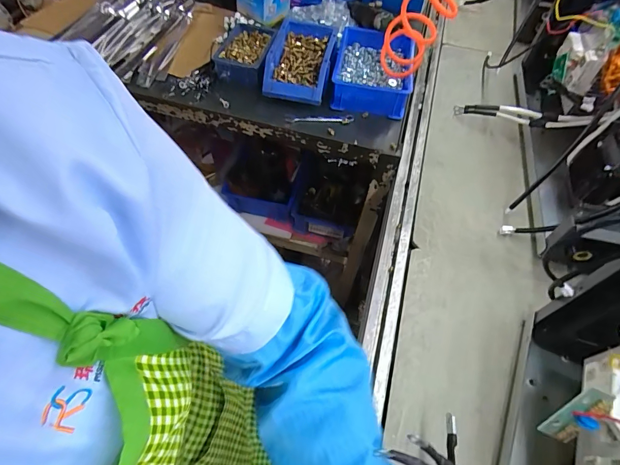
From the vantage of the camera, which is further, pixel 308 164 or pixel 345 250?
pixel 308 164

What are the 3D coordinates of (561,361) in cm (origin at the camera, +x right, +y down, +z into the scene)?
(32.5, 16.7, 47.0)

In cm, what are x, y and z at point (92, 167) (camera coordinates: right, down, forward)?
(-9.9, -3.0, 16.6)

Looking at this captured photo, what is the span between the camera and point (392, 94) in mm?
671

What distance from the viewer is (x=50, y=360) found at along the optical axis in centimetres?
17.7

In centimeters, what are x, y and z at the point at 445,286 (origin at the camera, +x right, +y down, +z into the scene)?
(19.9, 7.9, 53.5)

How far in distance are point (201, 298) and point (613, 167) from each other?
1.973 feet

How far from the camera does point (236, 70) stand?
2.342 ft

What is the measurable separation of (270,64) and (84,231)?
629mm

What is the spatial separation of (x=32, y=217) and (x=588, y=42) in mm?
850

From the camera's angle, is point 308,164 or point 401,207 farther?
point 308,164

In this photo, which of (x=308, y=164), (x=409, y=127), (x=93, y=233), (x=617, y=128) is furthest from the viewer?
(x=308, y=164)

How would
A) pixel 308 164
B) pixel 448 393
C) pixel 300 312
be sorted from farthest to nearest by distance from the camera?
pixel 308 164 → pixel 448 393 → pixel 300 312

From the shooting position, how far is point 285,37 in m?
0.743

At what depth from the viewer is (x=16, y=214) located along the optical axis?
0.150m

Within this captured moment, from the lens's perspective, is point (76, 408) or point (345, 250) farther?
point (345, 250)

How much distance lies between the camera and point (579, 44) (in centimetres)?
64.0

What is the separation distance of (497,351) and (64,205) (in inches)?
20.18

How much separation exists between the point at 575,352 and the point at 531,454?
0.476 ft

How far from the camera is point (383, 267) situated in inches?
21.24

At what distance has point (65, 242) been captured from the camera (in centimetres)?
16.3

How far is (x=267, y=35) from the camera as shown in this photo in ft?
2.537

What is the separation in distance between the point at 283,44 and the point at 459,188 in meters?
0.450
